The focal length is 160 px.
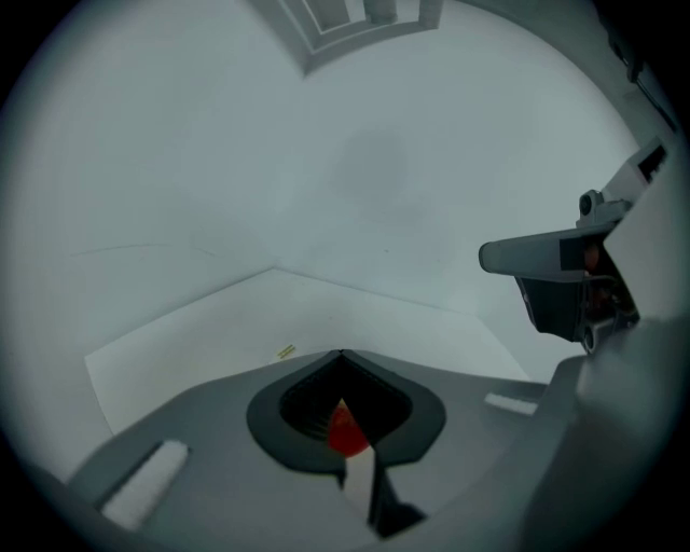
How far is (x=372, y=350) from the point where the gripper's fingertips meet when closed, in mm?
212

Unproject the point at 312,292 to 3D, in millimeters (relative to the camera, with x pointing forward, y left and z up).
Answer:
(480, 98, -55)

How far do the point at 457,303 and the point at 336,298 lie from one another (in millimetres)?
436

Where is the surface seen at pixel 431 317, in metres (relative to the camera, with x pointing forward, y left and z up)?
(0.461, -0.269, -0.133)

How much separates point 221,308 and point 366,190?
1.710 feet

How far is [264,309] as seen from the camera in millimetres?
347

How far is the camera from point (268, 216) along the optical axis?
1.739 feet

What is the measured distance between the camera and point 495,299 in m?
0.480

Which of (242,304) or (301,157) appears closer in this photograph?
(242,304)

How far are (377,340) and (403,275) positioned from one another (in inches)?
11.02

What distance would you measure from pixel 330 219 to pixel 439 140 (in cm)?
45.4

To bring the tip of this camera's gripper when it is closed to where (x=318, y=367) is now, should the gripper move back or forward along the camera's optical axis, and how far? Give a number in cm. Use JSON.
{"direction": "back", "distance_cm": 2.1}

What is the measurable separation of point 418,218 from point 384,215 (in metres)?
0.111

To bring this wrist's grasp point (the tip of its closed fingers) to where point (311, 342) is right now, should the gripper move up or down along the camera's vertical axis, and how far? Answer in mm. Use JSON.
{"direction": "down", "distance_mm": 73}

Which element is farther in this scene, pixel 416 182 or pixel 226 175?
pixel 416 182

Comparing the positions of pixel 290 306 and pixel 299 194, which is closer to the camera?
pixel 290 306

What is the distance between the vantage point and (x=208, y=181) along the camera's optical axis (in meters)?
0.274

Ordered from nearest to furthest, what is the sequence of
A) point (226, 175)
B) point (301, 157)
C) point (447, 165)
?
point (226, 175)
point (447, 165)
point (301, 157)

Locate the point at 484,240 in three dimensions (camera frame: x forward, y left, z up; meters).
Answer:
(0.444, -0.470, 0.114)

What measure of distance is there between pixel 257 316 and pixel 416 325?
396mm

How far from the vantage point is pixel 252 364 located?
0.676 feet

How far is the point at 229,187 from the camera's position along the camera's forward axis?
33.6 centimetres

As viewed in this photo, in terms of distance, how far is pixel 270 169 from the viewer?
1.512 feet

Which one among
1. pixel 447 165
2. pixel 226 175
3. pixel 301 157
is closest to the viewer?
pixel 226 175

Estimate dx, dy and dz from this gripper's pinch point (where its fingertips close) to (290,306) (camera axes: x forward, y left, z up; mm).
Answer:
(275, 142, -26)

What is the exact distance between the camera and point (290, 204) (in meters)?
0.544

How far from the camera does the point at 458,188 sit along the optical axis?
0.422m
